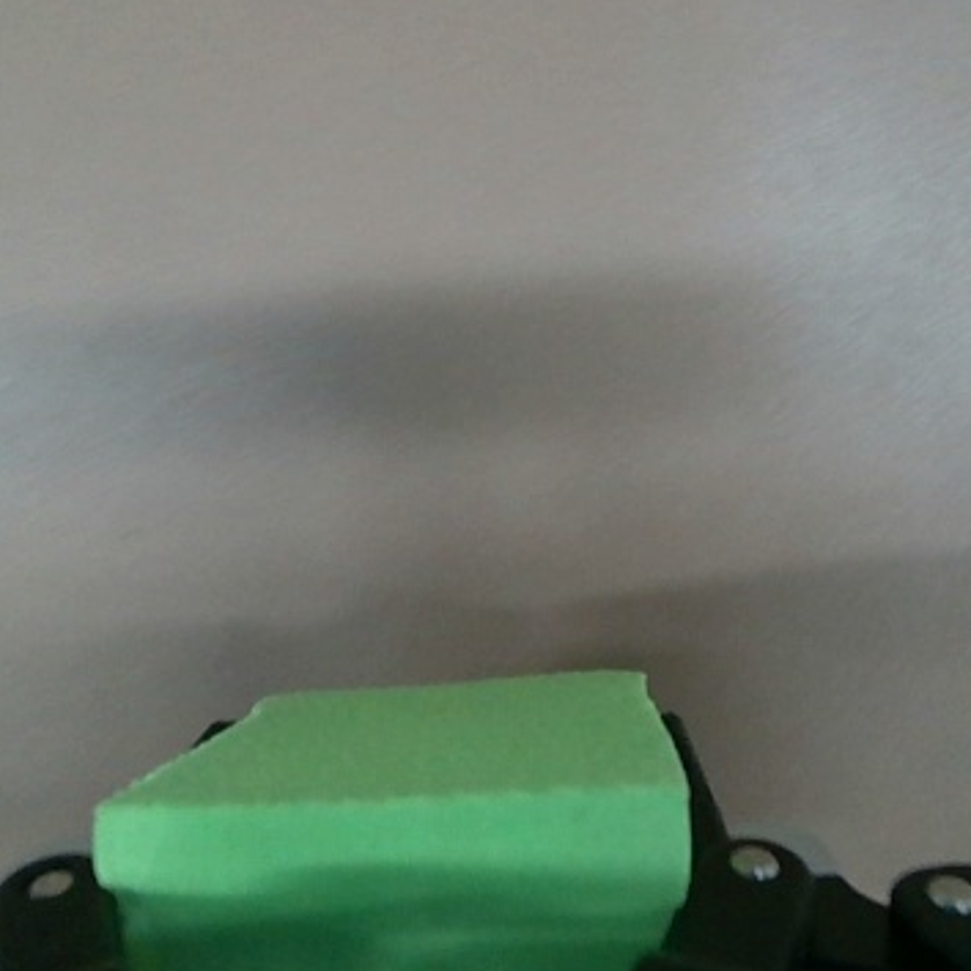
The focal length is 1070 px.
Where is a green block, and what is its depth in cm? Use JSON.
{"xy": [467, 848], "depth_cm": 10.0}
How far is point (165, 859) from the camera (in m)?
0.104
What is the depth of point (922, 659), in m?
0.200
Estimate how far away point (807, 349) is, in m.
0.202
